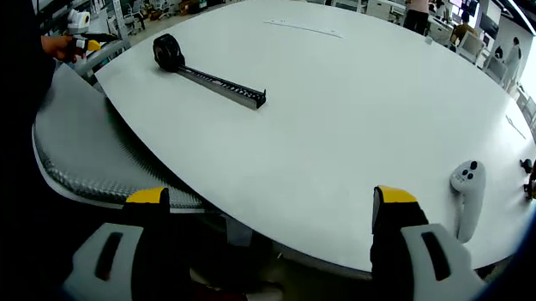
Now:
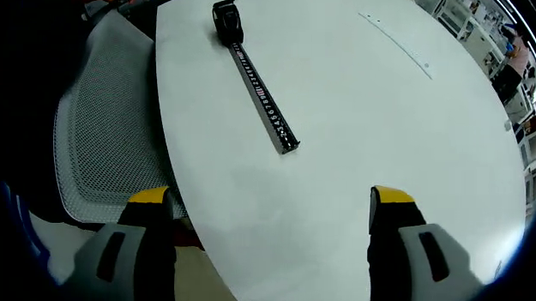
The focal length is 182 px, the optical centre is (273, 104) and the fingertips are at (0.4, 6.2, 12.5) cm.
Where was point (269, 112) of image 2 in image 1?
[231, 89]
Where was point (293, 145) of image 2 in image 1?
[262, 97]
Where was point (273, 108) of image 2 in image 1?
[232, 86]
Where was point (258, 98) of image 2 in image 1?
[216, 86]
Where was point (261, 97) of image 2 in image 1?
[219, 84]
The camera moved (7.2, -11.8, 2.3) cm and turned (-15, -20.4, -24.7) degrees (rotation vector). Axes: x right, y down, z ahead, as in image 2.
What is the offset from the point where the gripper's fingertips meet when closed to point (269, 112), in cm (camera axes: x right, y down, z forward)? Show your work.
Same point in image 1: (231, 89)
Lens distortion: small
Corrected for the turn = (231, 89) rotated by (15, 20.4, 24.7) degrees = (316, 37)
Parallax in y = 37 - 112 = -75 px
Pixels from centre = 37 - 104 = -67 px
Depth = (focal length × move down - pixels from centre × move ahead) / parallax = (182 × (-11.8) - (-67) × 2.3) / (-75) = (-2147.6 - (-154.1)) / (-75) = -1993.5 / (-75) = 26.6 cm
Right of the camera = (x - centre x) × depth / focal length = (269 - 273) × 26.6 / 182 = -0.6 cm
Down from the camera = (y - centre y) × depth / focal length = (112 - 104) × 26.6 / 182 = 1.2 cm
Offset = (right, down, depth) - fingertips = (-0.6, 1.2, 26.6) - (0.4, 6.2, 12.5) = (-1.0, -5.0, 14.1) cm
Is that point where the fingertips would close? no
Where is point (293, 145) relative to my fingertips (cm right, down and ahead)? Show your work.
Same point in image 1: (262, 97)
Lens distortion: small
Corrected for the turn = (262, 97) rotated by (15, 20.4, 24.7) degrees = (343, 58)
Parallax in y = 58 - 145 = -87 px
Pixels from centre = 58 - 104 = -46 px
Depth = (focal length × move down - pixels from centre × move ahead) / parallax = (182 × (-11.8) - (-46) × 2.3) / (-87) = (-2147.6 - (-105.8)) / (-87) = -2041.8 / (-87) = 23.5 cm
Right of the camera = (x - centre x) × depth / focal length = (293 - 273) × 23.5 / 182 = 2.6 cm
Down from the camera = (y - centre y) × depth / focal length = (145 - 104) × 23.5 / 182 = 5.3 cm
Offset = (right, down, depth) - fingertips = (2.6, 5.3, 23.5) - (0.4, 6.2, 12.5) = (2.2, -0.9, 11.0) cm
Is that point where the fingertips would close? no
